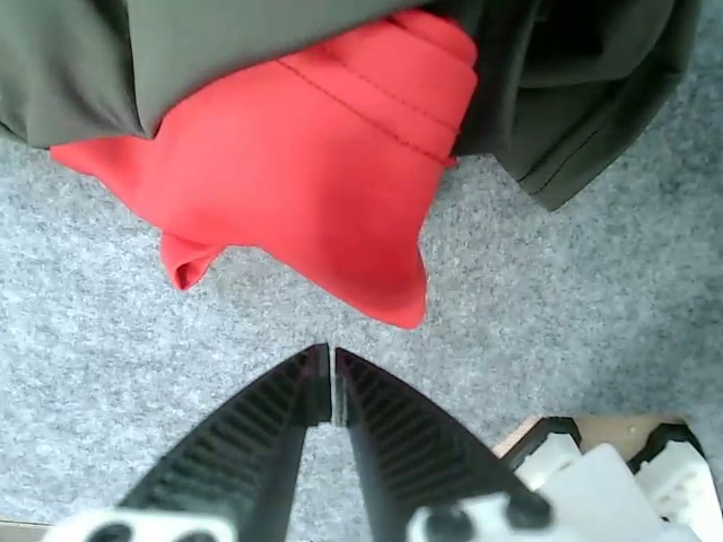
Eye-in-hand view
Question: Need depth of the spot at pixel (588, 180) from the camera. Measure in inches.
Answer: 7.2

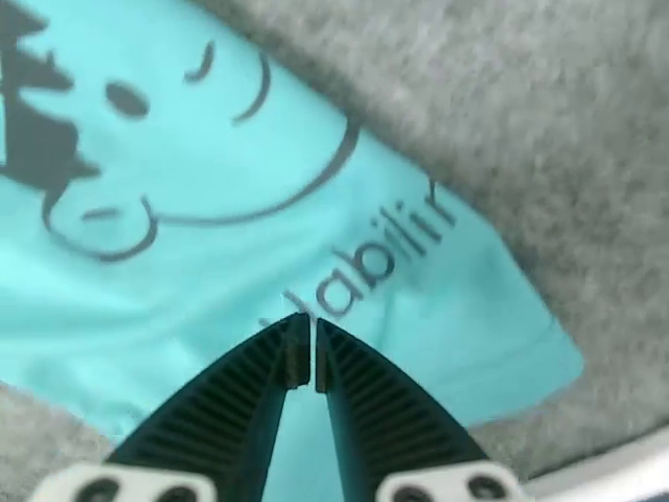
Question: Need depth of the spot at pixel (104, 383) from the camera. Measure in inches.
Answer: 6.5

